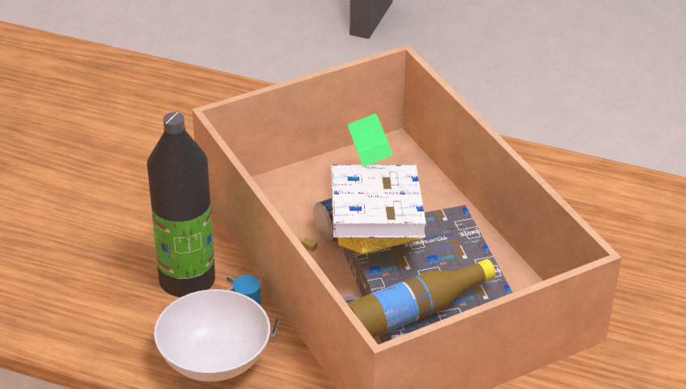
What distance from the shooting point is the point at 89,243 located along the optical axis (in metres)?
2.237

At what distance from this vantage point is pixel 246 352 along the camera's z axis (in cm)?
204.7

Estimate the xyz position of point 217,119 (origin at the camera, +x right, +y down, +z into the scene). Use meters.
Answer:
(-0.203, -0.121, 2.252)

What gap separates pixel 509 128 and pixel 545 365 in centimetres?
201.5

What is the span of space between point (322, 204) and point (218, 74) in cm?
49.6

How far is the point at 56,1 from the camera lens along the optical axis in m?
4.491

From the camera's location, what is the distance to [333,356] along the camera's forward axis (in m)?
1.977

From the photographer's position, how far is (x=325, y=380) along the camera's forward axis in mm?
2018

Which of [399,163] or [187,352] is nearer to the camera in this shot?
[187,352]

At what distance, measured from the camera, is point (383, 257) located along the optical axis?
7.003 ft

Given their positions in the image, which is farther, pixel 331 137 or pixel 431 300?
pixel 331 137

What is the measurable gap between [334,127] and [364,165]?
8.03 inches

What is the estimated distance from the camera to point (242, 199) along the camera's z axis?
213.7cm

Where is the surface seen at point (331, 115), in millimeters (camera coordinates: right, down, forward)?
(-20, -134, 2370)

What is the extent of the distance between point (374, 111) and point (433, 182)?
0.168 m

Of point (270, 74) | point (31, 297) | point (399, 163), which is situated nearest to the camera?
point (31, 297)

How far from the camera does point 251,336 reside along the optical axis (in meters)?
2.057

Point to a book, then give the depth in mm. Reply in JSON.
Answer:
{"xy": [376, 201], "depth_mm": 2101}

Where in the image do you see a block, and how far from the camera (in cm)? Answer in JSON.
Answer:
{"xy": [370, 140], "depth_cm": 220.9}
